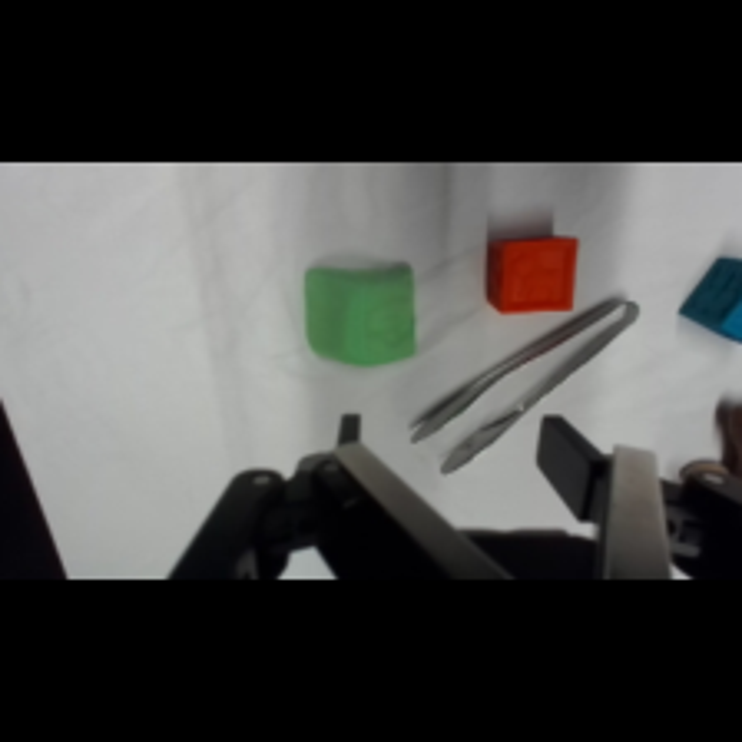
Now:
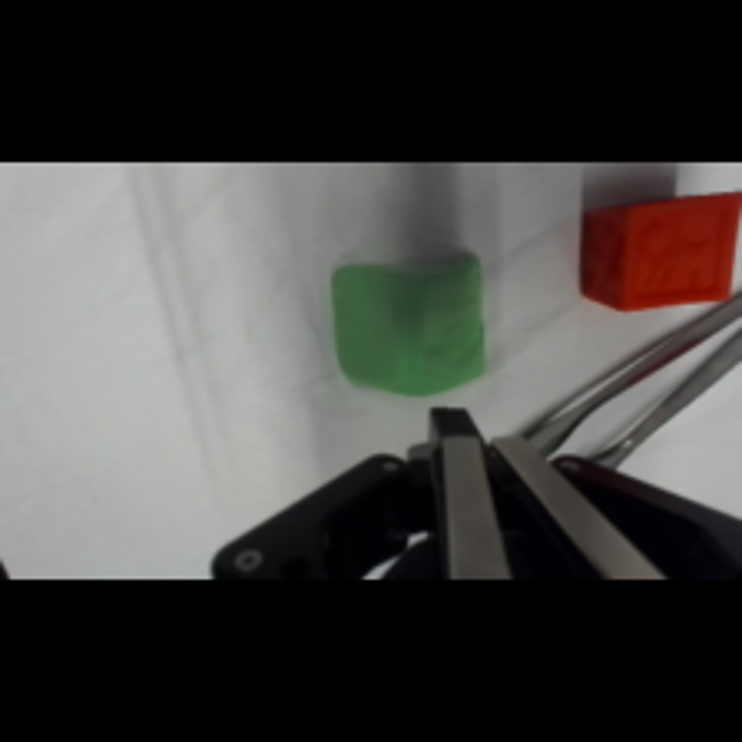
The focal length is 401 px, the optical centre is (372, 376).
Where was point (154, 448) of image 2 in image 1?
[161, 398]
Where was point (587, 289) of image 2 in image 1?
[489, 297]
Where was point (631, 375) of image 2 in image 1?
[521, 362]
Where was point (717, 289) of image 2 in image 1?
[565, 303]
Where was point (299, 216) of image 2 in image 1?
[284, 229]
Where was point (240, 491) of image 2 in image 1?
[227, 436]
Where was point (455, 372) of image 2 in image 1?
[391, 350]
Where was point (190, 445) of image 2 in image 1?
[190, 397]
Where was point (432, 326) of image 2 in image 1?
[373, 315]
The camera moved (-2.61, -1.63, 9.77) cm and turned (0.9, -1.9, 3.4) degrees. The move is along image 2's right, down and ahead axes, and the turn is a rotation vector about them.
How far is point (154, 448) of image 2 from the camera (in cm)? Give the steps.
In image 1: (161, 398)
Lens distortion: small
With the camera's turn undone = (161, 398) rotated by (-0.9, 1.9, -3.4) degrees = (179, 416)
Shift in y = 416 - 448 = -32 px
Pixels from centre = 416 - 376 = 40 px
Depth = (focal length · move down - pixels from centre · move ahead) / shift = (401 · (-1.63) - 40 · 9.77) / (-32) = (-653.63 - 390.8) / (-32) = -1044.43 / (-32) = 32.6 cm
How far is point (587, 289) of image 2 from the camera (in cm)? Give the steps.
In image 1: (489, 297)
Lens distortion: small
With the camera's turn undone = (489, 297) rotated by (-0.9, 1.9, -3.4) degrees = (498, 296)
Shift in x = 498 - 587 = -89 px
Pixels from centre = 498 - 372 = 126 px
Depth = (focal length · move right - pixels from centre · move ahead) / shift = (401 · (-2.61) - 126 · 9.77) / (-89) = (-1046.61 - 1231.02) / (-89) = -2277.63 / (-89) = 25.6 cm
